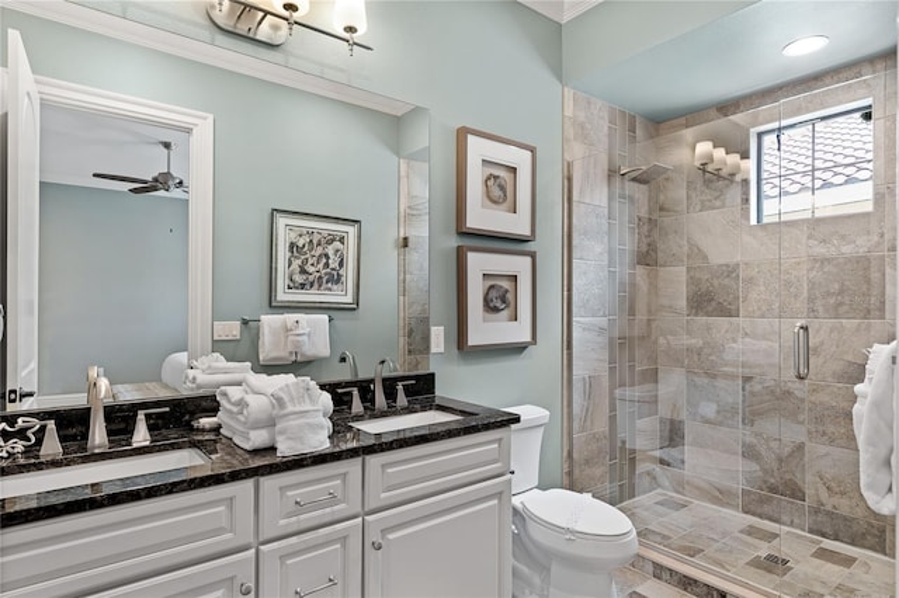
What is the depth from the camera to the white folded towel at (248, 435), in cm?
137.9
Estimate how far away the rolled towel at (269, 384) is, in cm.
149.5
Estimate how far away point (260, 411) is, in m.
1.372
